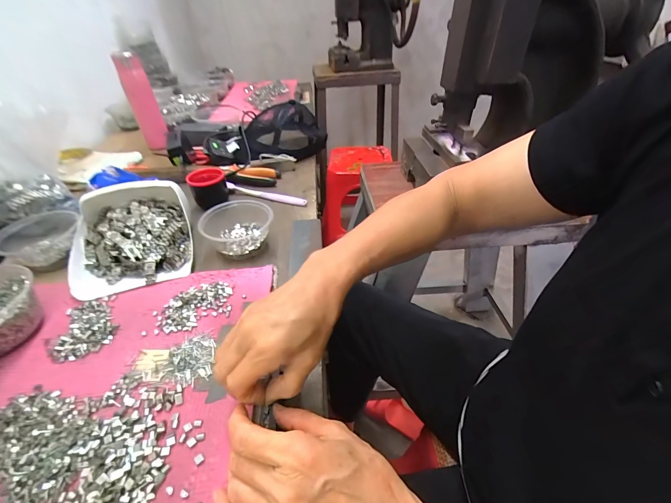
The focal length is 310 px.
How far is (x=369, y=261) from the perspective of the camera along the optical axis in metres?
0.291

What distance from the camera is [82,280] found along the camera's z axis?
41.7 centimetres

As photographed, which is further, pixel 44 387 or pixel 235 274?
pixel 235 274

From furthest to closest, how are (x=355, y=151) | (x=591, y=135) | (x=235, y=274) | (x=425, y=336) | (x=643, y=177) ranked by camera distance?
(x=355, y=151), (x=425, y=336), (x=235, y=274), (x=591, y=135), (x=643, y=177)

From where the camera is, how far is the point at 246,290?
1.332ft

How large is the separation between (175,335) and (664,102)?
1.507 ft

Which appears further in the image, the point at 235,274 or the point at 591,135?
the point at 235,274

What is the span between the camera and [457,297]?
1.281 meters

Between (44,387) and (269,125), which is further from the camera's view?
(269,125)

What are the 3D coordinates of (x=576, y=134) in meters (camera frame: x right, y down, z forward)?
(0.190, -0.092, 0.246)

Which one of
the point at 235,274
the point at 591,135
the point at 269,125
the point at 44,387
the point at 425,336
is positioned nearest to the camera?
the point at 591,135

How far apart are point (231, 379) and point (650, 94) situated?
1.143ft

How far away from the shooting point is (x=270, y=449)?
0.671ft

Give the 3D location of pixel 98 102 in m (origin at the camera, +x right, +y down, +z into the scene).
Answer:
(-0.821, -0.517, 1.083)

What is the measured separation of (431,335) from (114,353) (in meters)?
0.468

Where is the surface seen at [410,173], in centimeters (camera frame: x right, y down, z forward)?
(16.6, -17.3, 69.1)

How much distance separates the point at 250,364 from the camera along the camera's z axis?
0.759 feet

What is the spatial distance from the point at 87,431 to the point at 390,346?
0.432m

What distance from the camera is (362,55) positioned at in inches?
62.60

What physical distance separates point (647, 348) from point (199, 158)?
2.682 ft

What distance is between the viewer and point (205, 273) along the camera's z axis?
0.433 m

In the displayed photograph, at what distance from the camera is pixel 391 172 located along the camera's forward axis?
2.510 feet

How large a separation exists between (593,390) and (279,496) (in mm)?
219
